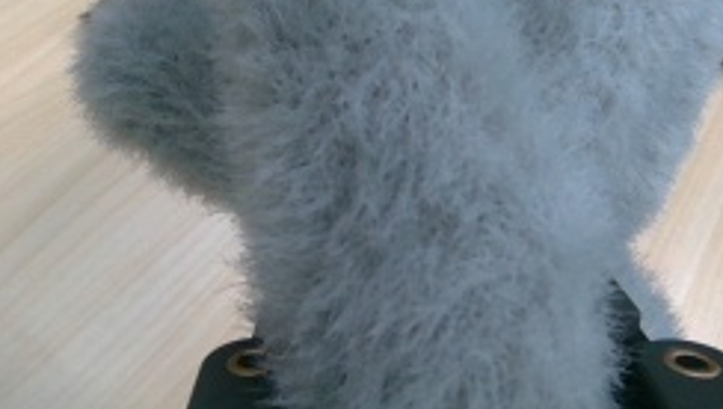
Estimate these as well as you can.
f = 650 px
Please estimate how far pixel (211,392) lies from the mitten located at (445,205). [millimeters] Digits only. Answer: 35
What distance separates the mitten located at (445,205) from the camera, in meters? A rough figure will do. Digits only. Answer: 0.06
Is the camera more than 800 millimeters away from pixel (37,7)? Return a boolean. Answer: false
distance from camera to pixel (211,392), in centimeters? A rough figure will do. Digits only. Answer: 7
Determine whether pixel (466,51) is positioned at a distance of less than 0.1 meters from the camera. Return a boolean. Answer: true
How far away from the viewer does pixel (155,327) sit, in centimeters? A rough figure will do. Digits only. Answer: 27
